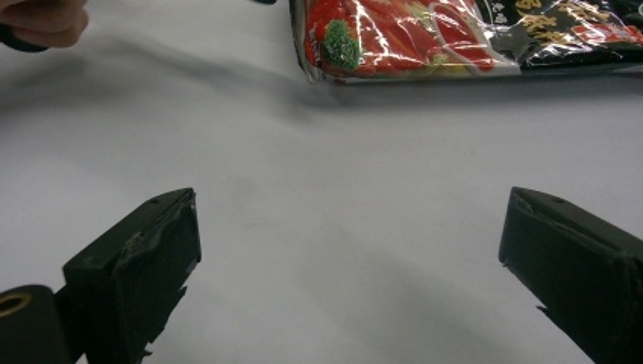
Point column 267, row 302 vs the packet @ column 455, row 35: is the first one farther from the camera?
no
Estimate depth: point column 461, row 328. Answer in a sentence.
The camera is 12.2 centimetres from point column 461, row 328.
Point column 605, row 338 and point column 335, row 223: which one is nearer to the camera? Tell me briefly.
Point column 605, row 338, it seems.
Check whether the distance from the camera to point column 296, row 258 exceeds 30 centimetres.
no
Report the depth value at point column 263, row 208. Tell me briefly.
About 15.0 centimetres from the camera.
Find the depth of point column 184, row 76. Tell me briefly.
About 19.7 centimetres from the camera.
